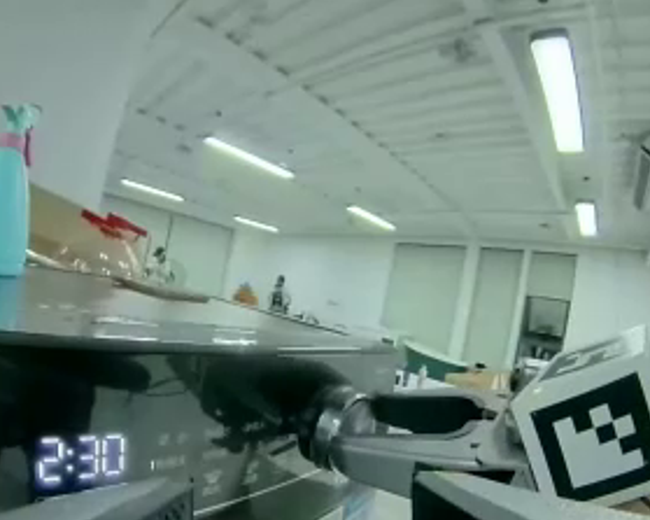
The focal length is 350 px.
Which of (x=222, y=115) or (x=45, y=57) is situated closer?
(x=45, y=57)

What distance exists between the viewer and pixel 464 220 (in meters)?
5.113

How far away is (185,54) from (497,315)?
5229 millimetres

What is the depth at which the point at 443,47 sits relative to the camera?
1771 millimetres

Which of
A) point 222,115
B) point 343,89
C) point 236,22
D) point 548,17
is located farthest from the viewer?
point 222,115

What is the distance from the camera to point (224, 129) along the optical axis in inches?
164.91

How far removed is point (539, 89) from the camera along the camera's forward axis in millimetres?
2208

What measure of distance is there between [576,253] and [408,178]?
279.1 centimetres

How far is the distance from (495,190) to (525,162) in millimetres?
946

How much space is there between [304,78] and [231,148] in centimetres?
134.1

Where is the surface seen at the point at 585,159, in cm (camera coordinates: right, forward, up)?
(252.5, 293.6, 101.6)

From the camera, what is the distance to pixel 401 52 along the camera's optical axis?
2.281 meters

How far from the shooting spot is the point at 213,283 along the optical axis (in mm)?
6276

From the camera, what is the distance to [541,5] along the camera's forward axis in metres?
1.583

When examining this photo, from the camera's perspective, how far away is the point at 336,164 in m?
4.632

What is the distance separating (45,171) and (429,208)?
4945 mm

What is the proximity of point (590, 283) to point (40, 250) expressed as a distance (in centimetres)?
593.3

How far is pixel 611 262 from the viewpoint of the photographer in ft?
14.063

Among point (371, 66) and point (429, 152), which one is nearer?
point (371, 66)

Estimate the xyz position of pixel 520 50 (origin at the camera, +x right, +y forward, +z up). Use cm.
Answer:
(125.7, 194.5, 137.0)

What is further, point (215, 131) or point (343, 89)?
point (215, 131)

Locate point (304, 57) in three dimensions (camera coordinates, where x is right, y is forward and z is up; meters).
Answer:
(-0.158, 2.645, 1.648)

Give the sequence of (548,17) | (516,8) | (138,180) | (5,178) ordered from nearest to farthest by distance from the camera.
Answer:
(5,178), (548,17), (516,8), (138,180)
